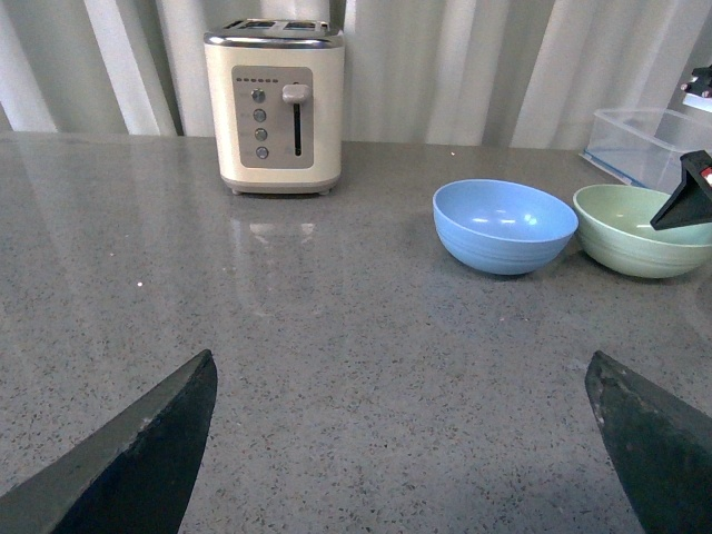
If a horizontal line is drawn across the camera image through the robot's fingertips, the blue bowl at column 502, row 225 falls above it.
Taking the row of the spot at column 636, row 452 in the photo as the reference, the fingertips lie above it.
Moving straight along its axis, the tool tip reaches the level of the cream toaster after 43cm.
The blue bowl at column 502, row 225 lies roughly 41cm from the fingertips.
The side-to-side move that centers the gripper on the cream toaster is 10cm to the left.
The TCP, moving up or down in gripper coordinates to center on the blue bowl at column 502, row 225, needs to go 12cm down.
